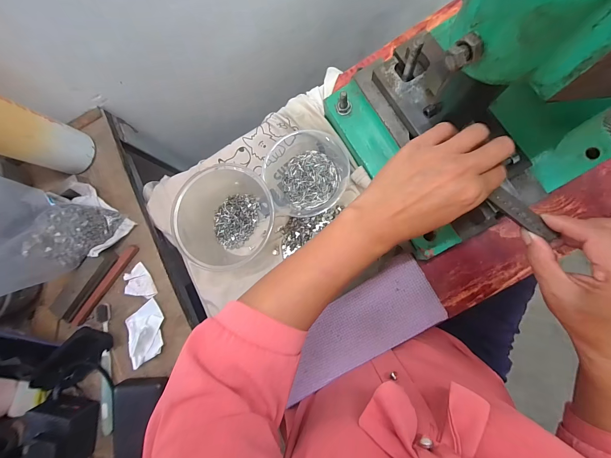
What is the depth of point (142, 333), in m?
0.376
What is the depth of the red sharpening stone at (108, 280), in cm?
40.9
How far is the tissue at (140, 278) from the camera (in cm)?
40.7
